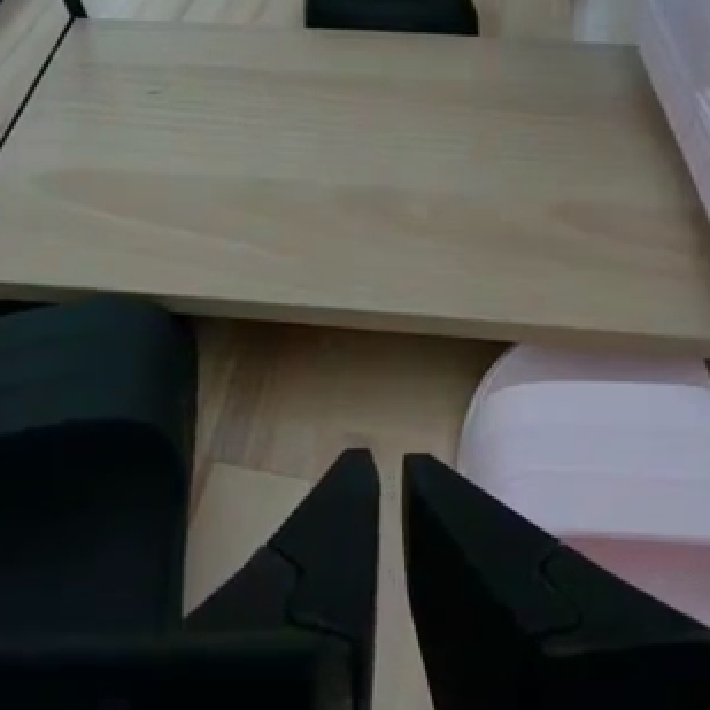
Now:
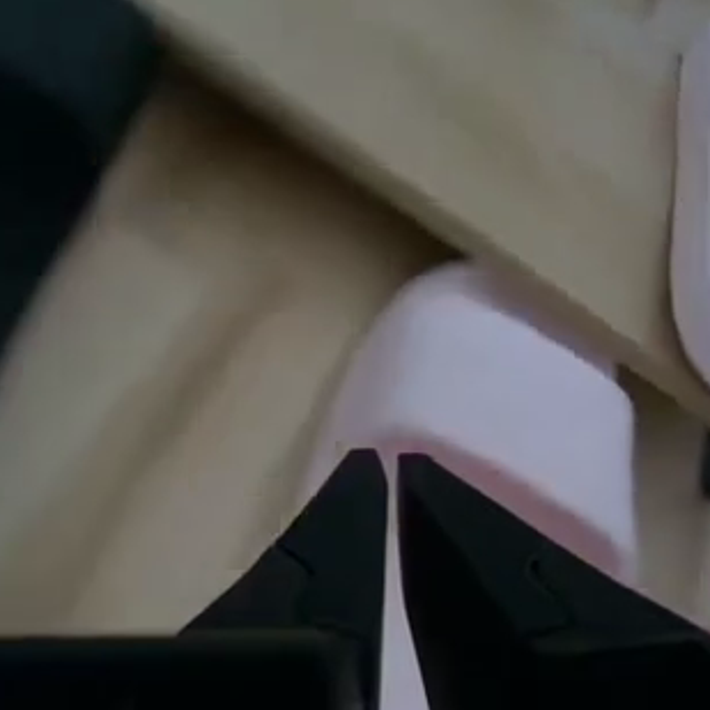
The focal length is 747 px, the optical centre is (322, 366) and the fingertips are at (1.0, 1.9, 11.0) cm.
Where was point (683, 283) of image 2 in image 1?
out of view
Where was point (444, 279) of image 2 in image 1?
[502, 367]
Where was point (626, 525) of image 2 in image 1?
out of view
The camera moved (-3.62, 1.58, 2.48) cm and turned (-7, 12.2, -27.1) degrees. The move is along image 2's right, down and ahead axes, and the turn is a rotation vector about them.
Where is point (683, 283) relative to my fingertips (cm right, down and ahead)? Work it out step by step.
Match in image 1: out of view, so can't triangulate
Estimated depth ≈ 28.8 cm
Right of the camera = (x - centre x) × depth / focal length = (683 - 322) × 28.8 / 747 = 13.9 cm
Down from the camera = (y - centre y) × depth / focal length = (283 - 366) × 28.8 / 747 = -3.2 cm
From the fingertips = (right, down, depth) - fingertips = (13.9, -3.2, 28.8) - (1.0, 1.9, 11.0) = (12.9, -5.1, 17.8) cm
Between the fingers? no
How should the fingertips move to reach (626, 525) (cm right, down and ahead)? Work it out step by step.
Match in image 1: out of view, so can't triangulate
Estimated depth ≈ 22.8 cm
Right of the camera = (x - centre x) × depth / focal length = (626 - 322) × 22.8 / 747 = 9.3 cm
Down from the camera = (y - centre y) × depth / focal length = (525 - 366) × 22.8 / 747 = 4.9 cm
From the fingertips = (right, down, depth) - fingertips = (9.3, 4.9, 22.8) - (1.0, 1.9, 11.0) = (8.3, 3.0, 11.8) cm
Between the fingers? no
